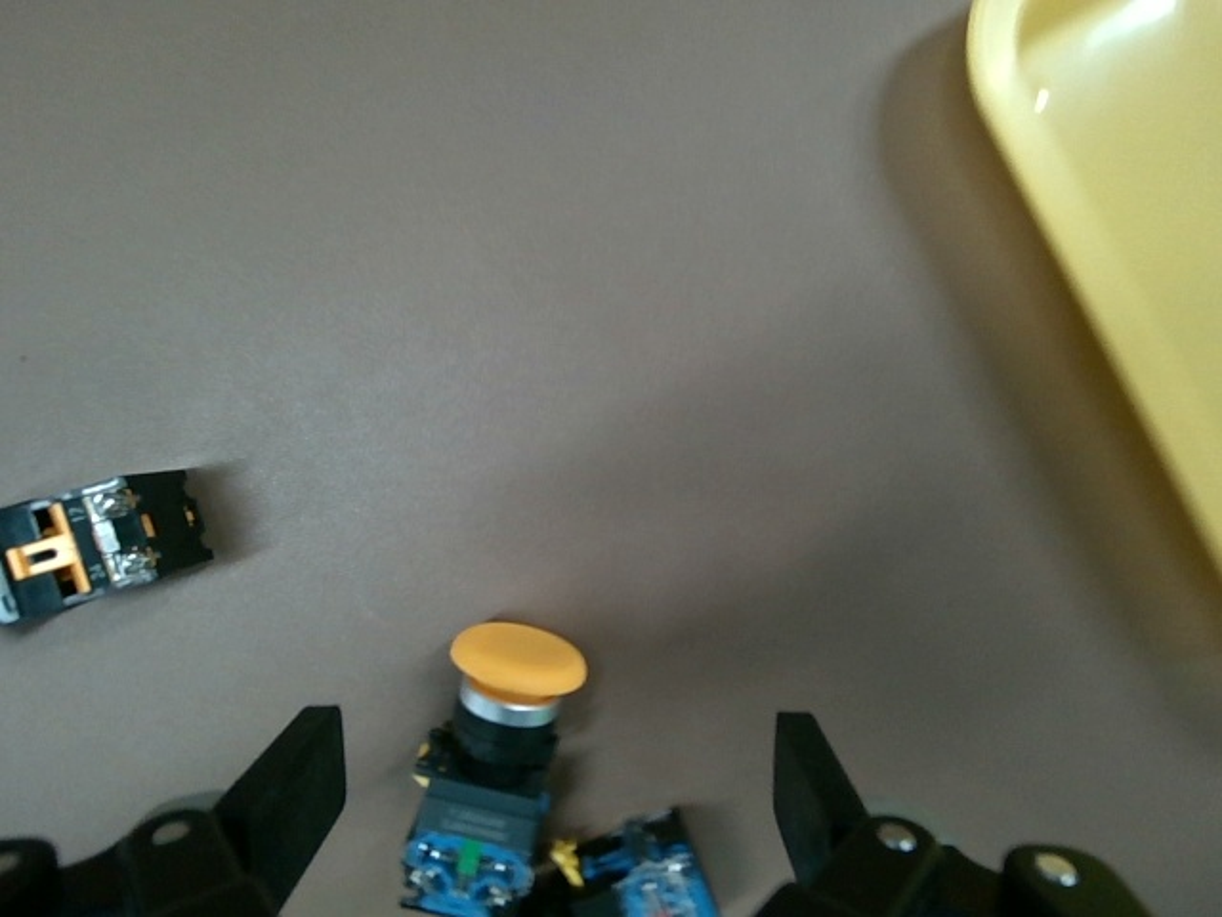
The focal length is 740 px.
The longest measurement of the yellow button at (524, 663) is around 4cm.
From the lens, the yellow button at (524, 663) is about 20cm away.
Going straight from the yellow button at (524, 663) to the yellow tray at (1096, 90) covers 25cm.
